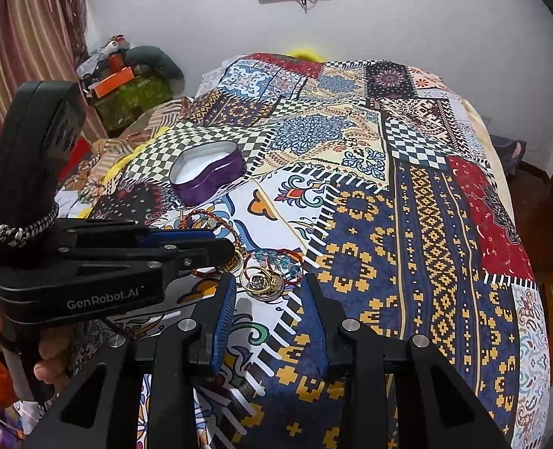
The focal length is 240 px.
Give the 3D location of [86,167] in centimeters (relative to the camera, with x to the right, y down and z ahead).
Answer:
(-78.3, -23.6, 72.1)

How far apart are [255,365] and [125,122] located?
69.93 inches

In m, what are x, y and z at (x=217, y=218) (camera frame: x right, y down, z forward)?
(-0.051, -0.005, 0.201)

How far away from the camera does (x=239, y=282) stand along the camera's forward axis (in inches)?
5.92

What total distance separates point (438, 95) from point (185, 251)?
0.663 metres

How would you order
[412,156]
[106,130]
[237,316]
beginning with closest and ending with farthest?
[237,316]
[412,156]
[106,130]

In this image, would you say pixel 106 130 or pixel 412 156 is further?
pixel 106 130

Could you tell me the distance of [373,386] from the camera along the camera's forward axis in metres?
0.050

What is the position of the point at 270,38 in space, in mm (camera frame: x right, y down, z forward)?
(-19, -1094, 1075)

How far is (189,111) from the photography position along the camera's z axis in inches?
21.61

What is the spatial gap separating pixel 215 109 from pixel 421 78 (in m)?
0.573

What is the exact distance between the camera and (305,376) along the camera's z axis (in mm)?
91

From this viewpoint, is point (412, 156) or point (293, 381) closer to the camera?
point (293, 381)

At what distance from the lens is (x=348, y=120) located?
0.318 m

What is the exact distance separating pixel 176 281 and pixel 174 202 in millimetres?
171

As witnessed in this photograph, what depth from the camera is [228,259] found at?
6.33 inches

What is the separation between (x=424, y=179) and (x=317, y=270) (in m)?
0.190

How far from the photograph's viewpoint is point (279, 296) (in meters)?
0.139

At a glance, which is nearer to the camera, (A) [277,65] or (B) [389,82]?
(B) [389,82]

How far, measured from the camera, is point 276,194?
0.702 ft

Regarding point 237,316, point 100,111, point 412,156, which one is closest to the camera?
point 237,316

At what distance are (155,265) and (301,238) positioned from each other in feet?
0.350

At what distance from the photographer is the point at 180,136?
15.45 inches
